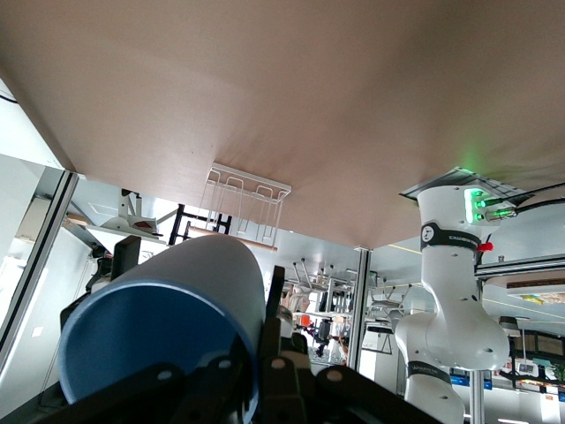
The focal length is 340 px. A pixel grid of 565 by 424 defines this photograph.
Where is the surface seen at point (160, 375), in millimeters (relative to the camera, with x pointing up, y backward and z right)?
(-51, -107, -39)

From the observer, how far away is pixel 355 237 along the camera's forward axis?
1.337 meters

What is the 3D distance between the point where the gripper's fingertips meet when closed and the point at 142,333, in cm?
6.4

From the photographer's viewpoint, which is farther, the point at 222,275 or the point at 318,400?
the point at 222,275

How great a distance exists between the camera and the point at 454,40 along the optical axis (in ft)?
1.402

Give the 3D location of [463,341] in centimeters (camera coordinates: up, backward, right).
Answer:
(-23.4, -61.8, 32.7)

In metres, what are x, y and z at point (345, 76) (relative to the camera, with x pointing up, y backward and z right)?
(0.210, -0.521, 0.093)

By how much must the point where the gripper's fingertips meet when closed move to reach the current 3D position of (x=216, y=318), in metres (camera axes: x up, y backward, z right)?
(-0.001, -0.034, -0.029)

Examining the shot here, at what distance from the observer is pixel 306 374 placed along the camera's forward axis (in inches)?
4.64

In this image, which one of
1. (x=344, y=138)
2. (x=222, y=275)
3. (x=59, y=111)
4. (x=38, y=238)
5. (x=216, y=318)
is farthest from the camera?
(x=38, y=238)

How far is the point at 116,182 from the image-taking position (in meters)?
1.196

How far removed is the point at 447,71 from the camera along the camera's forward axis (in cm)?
47.7

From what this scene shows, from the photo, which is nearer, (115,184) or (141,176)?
(141,176)

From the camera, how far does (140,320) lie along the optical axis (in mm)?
176

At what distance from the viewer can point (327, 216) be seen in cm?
116.1

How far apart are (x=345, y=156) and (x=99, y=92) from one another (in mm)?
524

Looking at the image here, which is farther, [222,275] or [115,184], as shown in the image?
[115,184]

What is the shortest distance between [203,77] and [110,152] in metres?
0.519

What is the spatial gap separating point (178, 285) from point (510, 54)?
50.5cm

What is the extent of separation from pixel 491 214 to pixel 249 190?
0.635 meters

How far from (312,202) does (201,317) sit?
2.871ft

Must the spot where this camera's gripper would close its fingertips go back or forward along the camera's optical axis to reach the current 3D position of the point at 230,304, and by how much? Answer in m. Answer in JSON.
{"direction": "back", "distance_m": 0.034}

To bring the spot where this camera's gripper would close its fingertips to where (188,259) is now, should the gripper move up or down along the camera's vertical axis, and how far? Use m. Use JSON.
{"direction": "up", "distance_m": 0.040}

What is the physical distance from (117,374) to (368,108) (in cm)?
54.4

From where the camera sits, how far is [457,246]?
0.727 meters

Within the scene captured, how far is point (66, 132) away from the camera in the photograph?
876 millimetres

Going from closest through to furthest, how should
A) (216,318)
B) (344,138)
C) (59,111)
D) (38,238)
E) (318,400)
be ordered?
(318,400) → (216,318) → (344,138) → (59,111) → (38,238)
